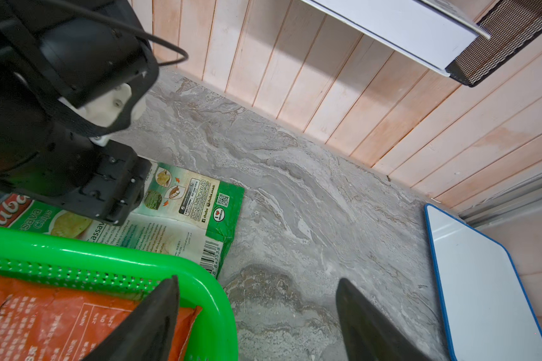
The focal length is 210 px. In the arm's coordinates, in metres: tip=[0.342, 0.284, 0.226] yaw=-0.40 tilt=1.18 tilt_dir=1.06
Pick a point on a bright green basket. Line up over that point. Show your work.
Bright green basket: at (38, 258)
Spot straight below the gripper: (218, 323)
Gap right in the image ≈ -0.153 m
Gap up in the image ≈ 0.035 m
Image right, in the arm's axes = (cos(yaw), sin(yaw)) = (cos(-0.40), sin(-0.40)) = (0.921, -0.389)
Image up, in the arm's axes = (-sin(yaw), cos(yaw)) = (0.389, 0.921)
Move = gap right * image right + gap up * image up = -0.153 * (0.921, -0.389) + 0.035 * (0.389, 0.921) = (-0.127, 0.092) m
New position = tip + move = (0.342, 0.284) + (-0.127, 0.092) = (0.215, 0.376) m
Distance to move = sqrt((-0.127)^2 + 0.092^2) = 0.157 m
Lined up before moving (within 0.02 m)? 0.157 >= 0.02, so no
